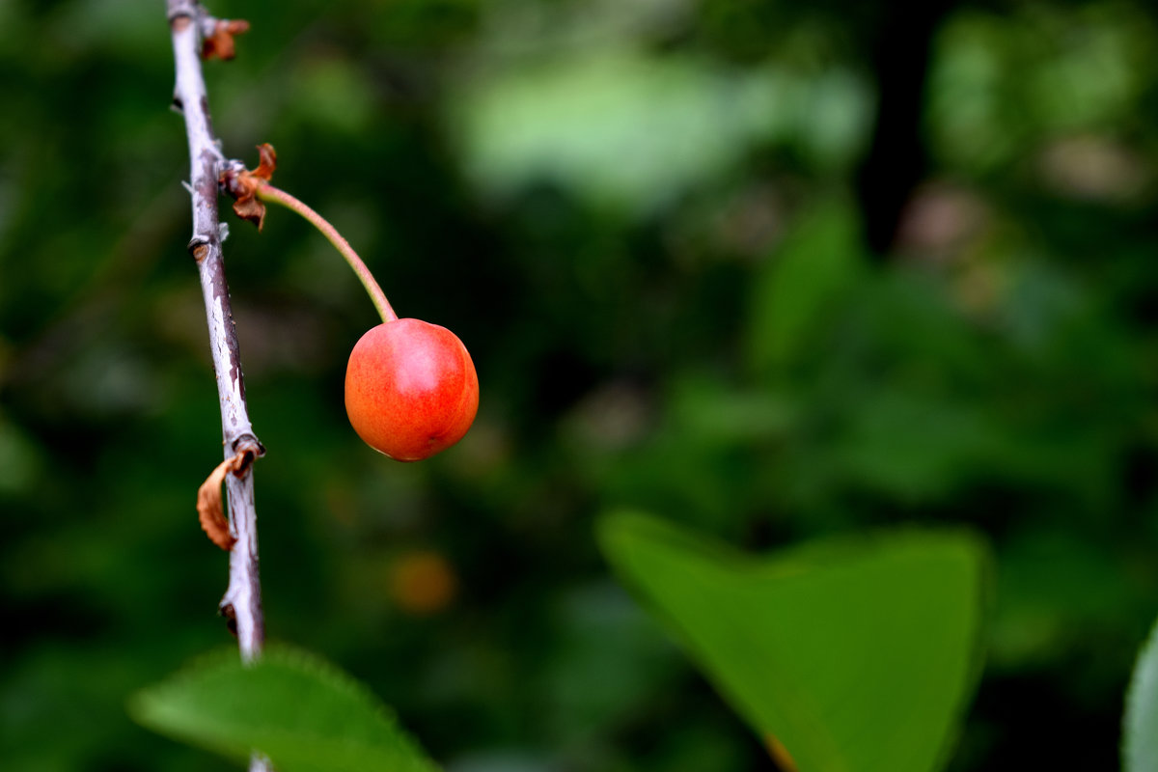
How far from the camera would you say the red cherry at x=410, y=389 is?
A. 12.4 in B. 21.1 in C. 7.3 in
C
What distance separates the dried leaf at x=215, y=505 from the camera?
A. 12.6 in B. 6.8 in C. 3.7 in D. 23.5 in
B
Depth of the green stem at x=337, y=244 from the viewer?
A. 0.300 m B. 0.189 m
B
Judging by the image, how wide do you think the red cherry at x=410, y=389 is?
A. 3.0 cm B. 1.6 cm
B
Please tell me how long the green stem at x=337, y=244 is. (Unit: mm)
23 mm.
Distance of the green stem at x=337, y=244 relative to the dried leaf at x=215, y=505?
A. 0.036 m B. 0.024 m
A
